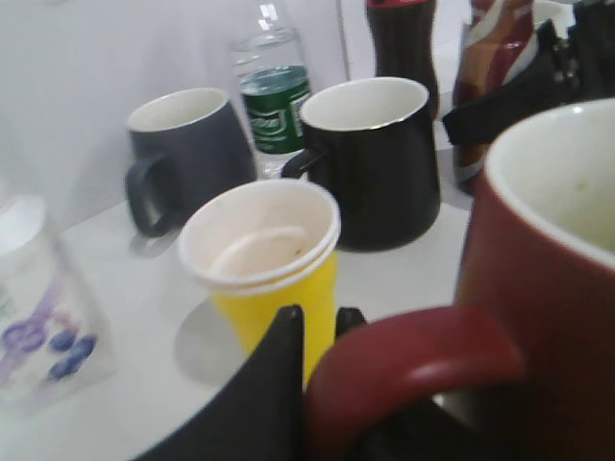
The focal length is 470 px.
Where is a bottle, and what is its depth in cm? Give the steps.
Pixel: (270, 69)
Edges: (241, 93), (307, 77)
Span in pixels = √((307 - 241)² + (93 - 77)²) = 68 px
Physical span ≈ 4.8 cm
Depth = focal length · physical span / span in pixels = 470 · 4.8 / 68 = 33.2 cm
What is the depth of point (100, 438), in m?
0.223
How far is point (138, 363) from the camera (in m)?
0.258
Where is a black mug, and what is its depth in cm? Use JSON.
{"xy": [368, 129], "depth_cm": 24.4}
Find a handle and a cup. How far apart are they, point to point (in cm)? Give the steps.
Handle: pixel (394, 362), depth ≈ 6.6 cm
Cup: pixel (190, 148), depth ≈ 30.0 cm
Difference across the image ≈ 10.7 cm
Depth difference = 30.0 - 6.6 = 23.4 cm
Straight-line distance = √(difference across the image² + depth difference²) = √(10.7² + 23.4²) = 25.7 cm
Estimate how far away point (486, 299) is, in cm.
7.8
